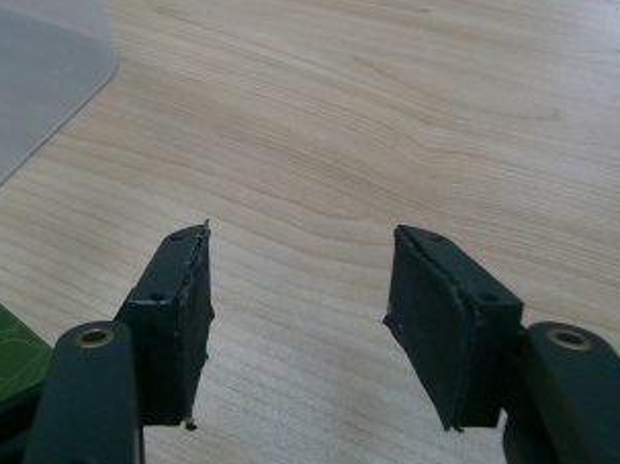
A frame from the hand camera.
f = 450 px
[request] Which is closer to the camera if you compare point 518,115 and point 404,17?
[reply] That's point 518,115.
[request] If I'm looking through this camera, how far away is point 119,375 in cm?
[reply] Approximately 5.7 centimeters.
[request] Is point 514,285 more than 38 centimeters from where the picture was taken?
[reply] no
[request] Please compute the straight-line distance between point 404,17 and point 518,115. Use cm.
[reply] Around 8.8 centimeters.
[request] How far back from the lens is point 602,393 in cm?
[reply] Estimated at 5.8 centimeters.
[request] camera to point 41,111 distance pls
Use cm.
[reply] Maybe 19.2 centimeters.
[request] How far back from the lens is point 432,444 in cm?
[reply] Close to 13.0 centimeters.
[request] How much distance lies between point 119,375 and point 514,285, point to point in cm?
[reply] Straight line: 14.1 centimeters.
